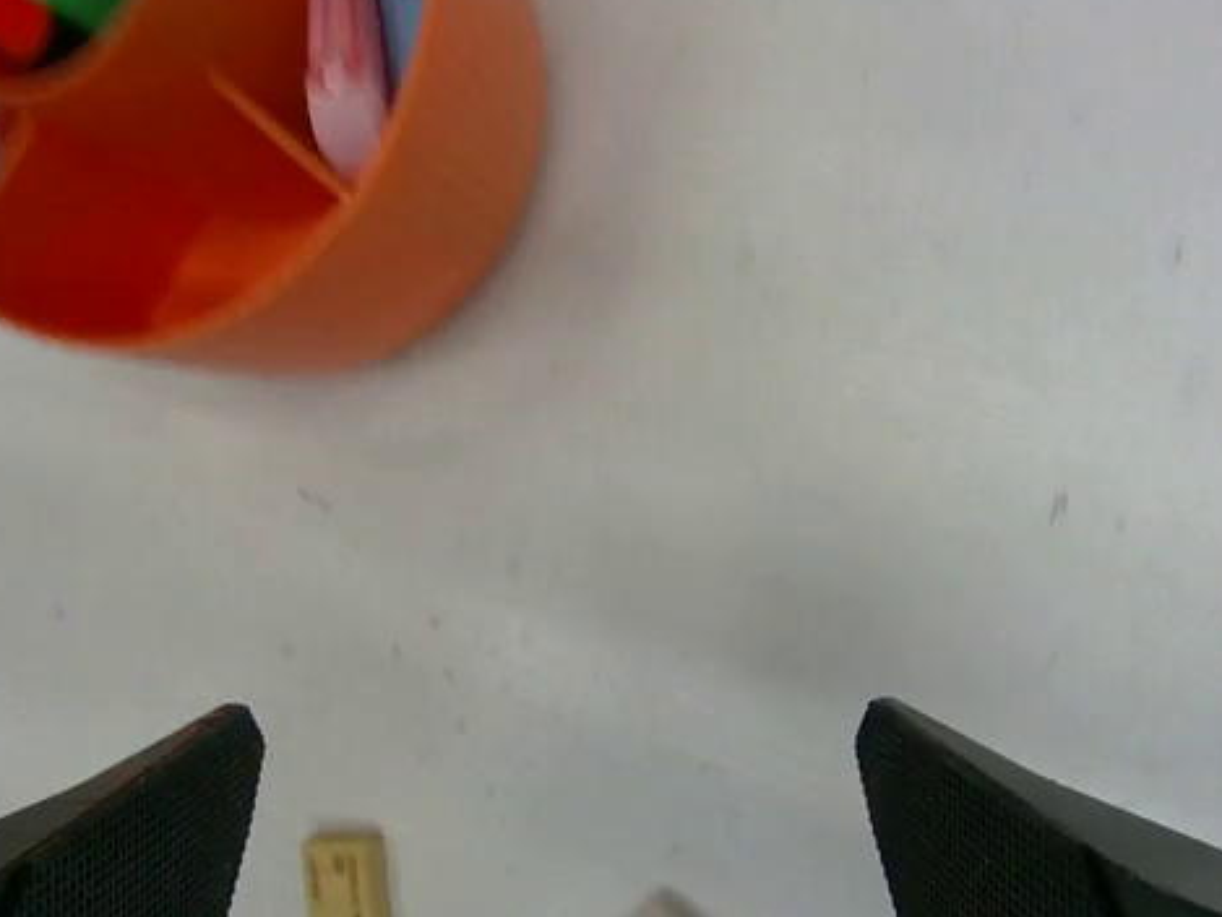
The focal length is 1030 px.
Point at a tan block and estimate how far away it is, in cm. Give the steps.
Location: (347, 889)
Endpoints: (305, 891), (386, 885)
Size in pixels = sqrt((386 - 305)**2 + (891 - 885)**2) = 81 px
True size ~ 2.4 cm
Distance from the camera = focal length * true size / size in pixels = 1030 * 2.4 / 81 = 30.5 cm
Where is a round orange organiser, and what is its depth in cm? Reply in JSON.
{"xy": [366, 230], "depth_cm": 21.2}
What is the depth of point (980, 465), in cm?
25.7
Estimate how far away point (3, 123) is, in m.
0.220
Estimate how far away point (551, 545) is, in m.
0.289
